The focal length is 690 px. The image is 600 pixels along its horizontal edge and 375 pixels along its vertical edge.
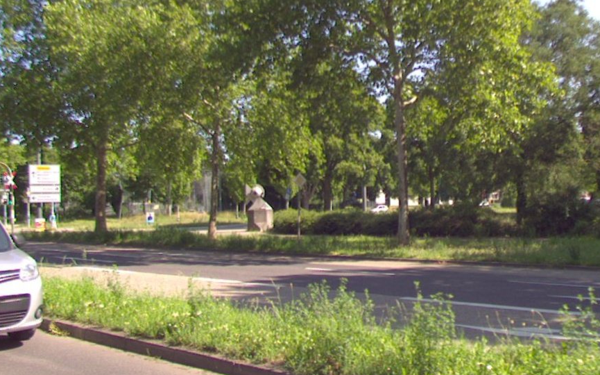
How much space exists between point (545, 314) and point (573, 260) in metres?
8.85

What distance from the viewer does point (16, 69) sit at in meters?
41.5

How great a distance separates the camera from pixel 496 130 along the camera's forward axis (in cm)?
2284

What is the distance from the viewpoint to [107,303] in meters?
9.48

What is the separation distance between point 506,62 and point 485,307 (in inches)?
516

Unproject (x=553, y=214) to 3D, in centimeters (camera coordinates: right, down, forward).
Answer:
(1075, 113, 2844)

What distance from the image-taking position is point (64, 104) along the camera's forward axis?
3952cm

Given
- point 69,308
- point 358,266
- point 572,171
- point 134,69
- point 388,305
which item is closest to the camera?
point 69,308

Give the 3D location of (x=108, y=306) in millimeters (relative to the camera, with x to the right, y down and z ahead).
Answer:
(-2559, 1561, 9591)

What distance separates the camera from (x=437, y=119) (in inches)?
1114

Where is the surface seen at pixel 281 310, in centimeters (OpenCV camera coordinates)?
(-26, 184, 1074)

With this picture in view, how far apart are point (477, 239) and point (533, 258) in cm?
774

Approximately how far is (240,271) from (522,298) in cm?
875

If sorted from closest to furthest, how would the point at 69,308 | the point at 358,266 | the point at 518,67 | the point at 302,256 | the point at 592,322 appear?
the point at 592,322 → the point at 69,308 → the point at 358,266 → the point at 518,67 → the point at 302,256

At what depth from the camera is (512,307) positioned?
10169 millimetres

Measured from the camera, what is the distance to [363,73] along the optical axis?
26.4 meters

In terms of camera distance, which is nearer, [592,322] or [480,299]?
[592,322]

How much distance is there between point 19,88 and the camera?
126 feet

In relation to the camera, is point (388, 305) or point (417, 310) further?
point (388, 305)

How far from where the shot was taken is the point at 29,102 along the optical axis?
3828cm

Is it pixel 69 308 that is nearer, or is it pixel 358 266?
pixel 69 308

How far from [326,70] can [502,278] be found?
639 inches

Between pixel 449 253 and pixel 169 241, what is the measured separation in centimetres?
1491
